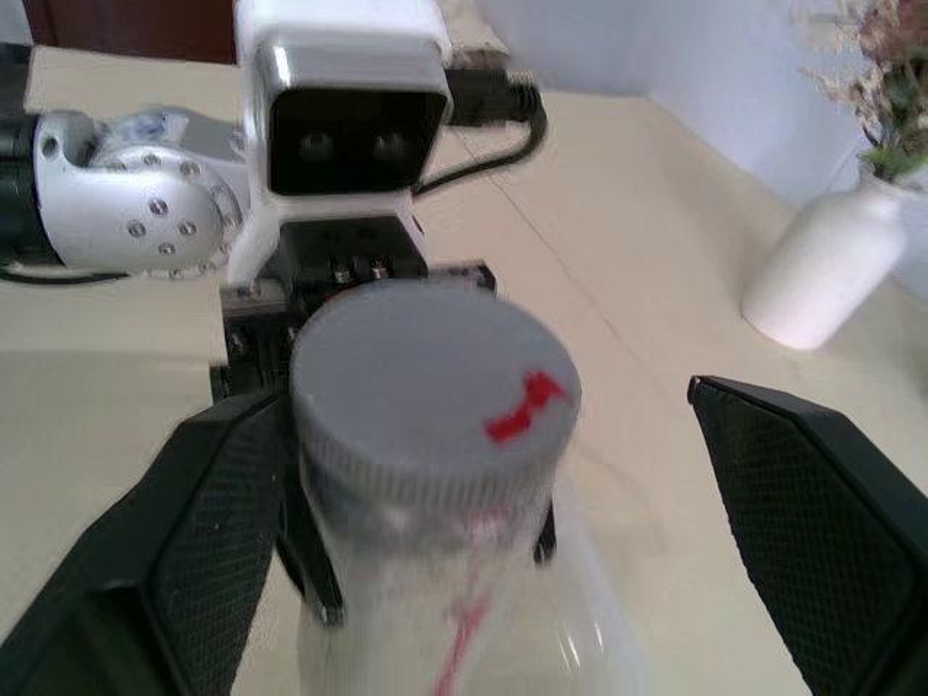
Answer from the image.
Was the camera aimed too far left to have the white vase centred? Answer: yes
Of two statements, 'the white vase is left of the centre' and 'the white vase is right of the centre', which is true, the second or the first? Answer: the second
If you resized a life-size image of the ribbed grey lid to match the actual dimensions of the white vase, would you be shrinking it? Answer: no
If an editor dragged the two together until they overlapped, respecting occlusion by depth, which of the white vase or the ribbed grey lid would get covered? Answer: the white vase
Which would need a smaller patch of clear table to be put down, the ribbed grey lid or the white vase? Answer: the ribbed grey lid
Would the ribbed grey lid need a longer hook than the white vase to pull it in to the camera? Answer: no
